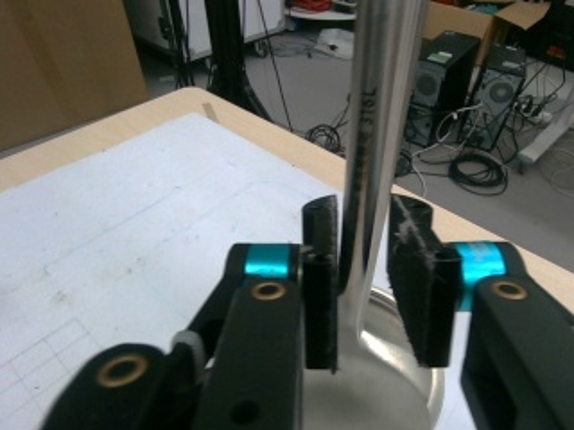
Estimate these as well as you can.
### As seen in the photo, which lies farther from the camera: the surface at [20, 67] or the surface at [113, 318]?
The surface at [20, 67].

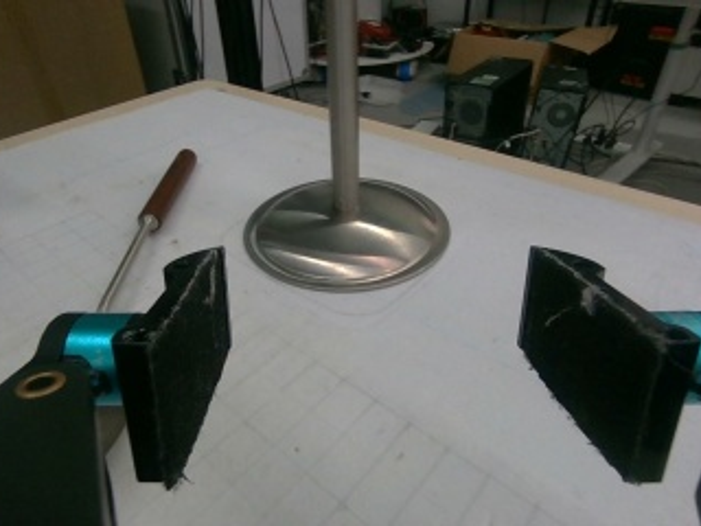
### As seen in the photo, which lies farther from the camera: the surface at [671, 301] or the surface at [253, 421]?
The surface at [671, 301].

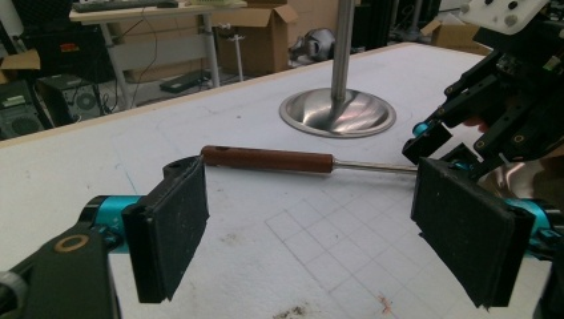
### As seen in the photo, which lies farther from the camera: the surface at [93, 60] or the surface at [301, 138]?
The surface at [93, 60].

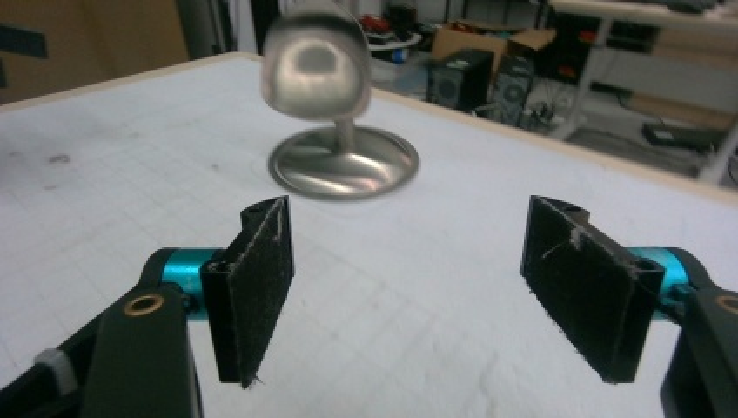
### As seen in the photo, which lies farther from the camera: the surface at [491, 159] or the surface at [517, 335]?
The surface at [491, 159].

